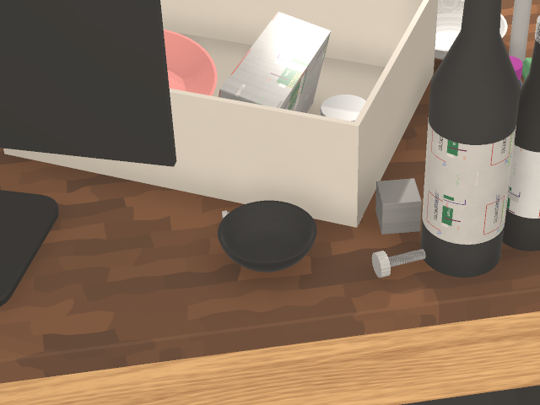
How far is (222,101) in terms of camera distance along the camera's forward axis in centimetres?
110.0

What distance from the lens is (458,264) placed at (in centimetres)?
106.1

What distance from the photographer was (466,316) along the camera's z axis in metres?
1.061

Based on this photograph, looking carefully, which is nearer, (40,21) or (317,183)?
(40,21)

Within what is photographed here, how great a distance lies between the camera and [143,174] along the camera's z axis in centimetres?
119.5

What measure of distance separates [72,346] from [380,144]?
0.368 metres

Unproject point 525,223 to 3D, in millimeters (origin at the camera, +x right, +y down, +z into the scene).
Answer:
(239, 19, 1078)

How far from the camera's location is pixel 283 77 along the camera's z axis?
3.818ft

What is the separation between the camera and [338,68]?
1.364 m

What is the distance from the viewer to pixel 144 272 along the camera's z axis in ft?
3.576

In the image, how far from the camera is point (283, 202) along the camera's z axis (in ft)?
3.672

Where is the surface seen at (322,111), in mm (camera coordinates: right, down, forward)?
(57, -98, 1247)

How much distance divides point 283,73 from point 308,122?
10.8 cm

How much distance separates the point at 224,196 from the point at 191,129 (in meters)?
0.081

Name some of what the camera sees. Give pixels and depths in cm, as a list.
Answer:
- cube (398, 206): 110.3 cm

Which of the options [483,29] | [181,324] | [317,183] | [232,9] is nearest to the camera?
[483,29]

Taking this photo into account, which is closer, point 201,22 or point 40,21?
point 40,21

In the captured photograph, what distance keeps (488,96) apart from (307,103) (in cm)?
34.9
